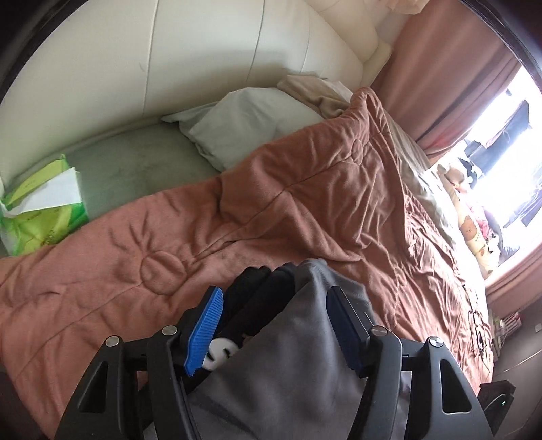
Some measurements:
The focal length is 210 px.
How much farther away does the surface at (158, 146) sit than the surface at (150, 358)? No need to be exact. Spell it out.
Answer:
two hundred forty-eight millimetres
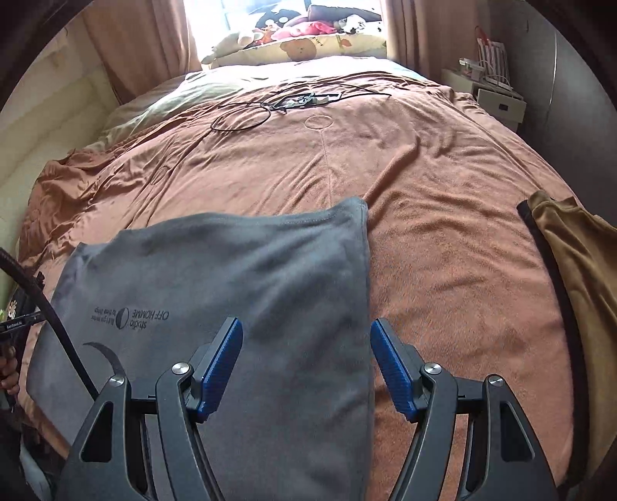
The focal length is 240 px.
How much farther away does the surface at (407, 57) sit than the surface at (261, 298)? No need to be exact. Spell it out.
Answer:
eight hundred fifty millimetres
